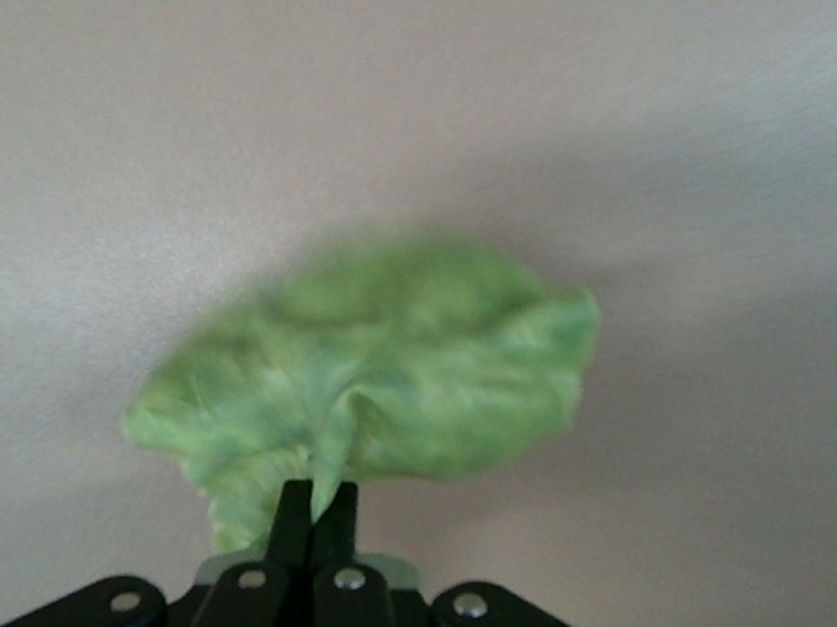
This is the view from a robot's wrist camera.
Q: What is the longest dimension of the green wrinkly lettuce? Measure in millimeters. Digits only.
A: 117
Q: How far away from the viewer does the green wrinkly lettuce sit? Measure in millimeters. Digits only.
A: 167
